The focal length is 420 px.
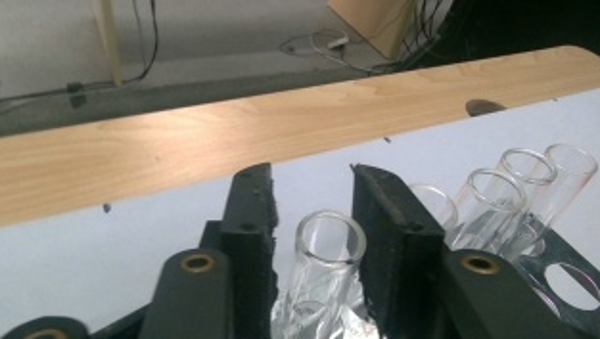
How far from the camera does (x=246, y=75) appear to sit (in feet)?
5.355

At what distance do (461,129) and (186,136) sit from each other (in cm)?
21.7

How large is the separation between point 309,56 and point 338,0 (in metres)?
0.472

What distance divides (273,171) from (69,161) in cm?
14.0

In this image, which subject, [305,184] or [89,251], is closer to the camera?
[89,251]

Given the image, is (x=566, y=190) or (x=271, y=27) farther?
(x=271, y=27)

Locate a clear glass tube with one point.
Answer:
[323, 269]

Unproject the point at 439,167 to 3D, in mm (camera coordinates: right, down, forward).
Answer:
(99, -1, 304)

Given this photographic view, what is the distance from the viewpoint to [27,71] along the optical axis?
144.9cm

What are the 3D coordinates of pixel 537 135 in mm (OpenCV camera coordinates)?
(195, -28, 358)

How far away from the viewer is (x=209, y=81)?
1567mm

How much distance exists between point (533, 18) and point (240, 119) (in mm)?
1227

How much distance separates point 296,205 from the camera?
251 mm

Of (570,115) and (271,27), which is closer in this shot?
(570,115)

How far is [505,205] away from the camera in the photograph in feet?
0.390

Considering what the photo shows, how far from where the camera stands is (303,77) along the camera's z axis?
5.528 feet

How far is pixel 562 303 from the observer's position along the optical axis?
0.467ft

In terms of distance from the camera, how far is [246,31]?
1.906m

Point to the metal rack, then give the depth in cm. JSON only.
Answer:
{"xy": [577, 284], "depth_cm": 14.9}
